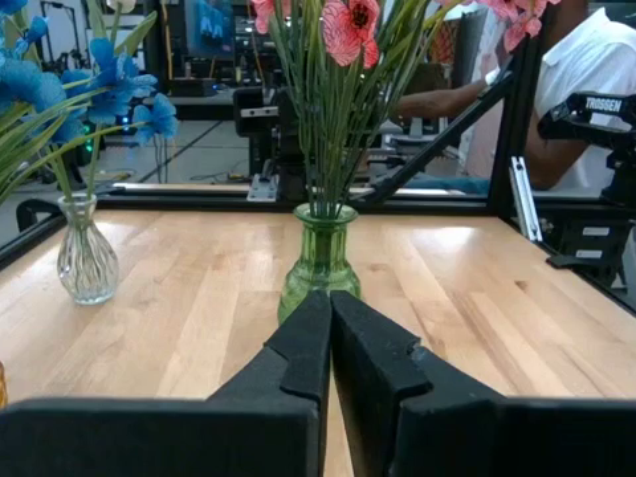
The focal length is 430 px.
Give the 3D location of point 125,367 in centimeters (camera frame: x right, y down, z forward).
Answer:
(-16.5, 11.1, 35.5)

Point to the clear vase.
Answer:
(85,252)

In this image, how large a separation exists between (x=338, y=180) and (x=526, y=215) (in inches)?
20.47

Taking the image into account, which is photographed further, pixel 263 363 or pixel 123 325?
pixel 123 325

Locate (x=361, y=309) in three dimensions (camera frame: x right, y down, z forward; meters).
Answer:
(0.009, 0.015, 0.093)

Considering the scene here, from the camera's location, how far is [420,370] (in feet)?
0.220

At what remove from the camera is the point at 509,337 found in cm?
43.3

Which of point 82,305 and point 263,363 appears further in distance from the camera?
point 82,305

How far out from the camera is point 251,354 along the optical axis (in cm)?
38.3

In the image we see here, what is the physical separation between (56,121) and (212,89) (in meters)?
1.364

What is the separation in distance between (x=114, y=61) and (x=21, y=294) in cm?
35.0

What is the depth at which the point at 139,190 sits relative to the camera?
2.724 feet

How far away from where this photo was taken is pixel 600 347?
16.70 inches

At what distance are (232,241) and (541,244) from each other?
466mm

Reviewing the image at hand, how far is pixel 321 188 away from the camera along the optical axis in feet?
1.005

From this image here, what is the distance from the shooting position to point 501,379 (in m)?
0.371

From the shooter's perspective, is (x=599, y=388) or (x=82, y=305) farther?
(x=82, y=305)

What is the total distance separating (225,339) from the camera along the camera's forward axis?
1.322 feet
